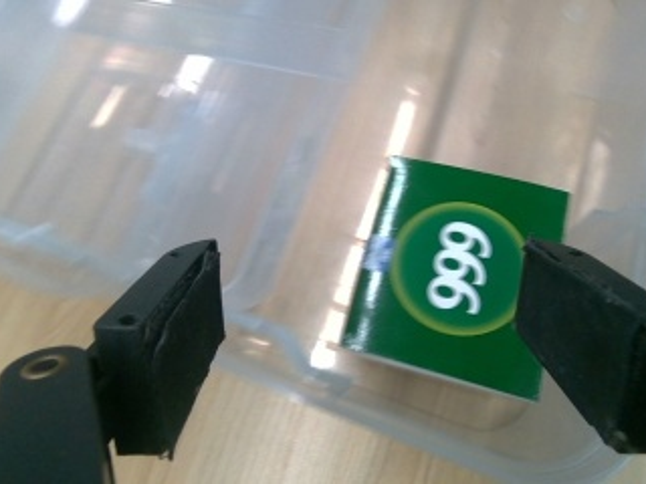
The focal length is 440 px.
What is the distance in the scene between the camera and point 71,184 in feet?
1.04

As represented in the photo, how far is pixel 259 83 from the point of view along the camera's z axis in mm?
315

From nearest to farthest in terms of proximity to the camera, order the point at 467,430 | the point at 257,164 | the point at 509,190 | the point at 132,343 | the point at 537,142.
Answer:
the point at 132,343 → the point at 509,190 → the point at 467,430 → the point at 537,142 → the point at 257,164

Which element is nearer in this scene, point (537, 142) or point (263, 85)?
point (537, 142)

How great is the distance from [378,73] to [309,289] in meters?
0.15

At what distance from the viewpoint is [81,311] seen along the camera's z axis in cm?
28.6

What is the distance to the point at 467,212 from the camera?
201mm

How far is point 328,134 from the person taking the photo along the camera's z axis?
0.960ft

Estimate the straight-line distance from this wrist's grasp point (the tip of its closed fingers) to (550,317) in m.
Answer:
0.04

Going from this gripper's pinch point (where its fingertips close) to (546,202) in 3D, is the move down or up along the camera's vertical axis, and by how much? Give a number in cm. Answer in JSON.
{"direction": "up", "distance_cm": 2.5}

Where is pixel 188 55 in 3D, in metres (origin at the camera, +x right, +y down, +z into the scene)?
(-0.103, -0.143, 0.335)

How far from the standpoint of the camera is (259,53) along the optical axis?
0.32 metres

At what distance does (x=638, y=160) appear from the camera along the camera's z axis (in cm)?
25.0

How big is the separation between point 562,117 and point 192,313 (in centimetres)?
26.6

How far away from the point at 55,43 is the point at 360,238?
313 mm

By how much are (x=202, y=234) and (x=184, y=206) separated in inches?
1.02

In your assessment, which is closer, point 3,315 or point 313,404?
point 313,404

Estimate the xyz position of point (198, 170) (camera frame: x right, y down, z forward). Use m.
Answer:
(-0.085, -0.049, 0.302)

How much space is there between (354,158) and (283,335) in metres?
0.12

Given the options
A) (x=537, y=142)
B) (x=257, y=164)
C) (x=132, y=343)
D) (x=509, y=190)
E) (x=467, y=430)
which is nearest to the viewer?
(x=132, y=343)

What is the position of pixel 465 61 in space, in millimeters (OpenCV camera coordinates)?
(94, -120, 290)

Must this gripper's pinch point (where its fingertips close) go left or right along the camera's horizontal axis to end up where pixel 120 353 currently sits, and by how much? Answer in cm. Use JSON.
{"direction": "left", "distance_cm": 4.1}

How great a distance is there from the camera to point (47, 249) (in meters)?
0.30

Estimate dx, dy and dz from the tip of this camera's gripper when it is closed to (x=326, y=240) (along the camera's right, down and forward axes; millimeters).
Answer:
(-8, -8, 157)

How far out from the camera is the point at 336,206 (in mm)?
276

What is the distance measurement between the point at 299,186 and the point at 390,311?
0.12 meters
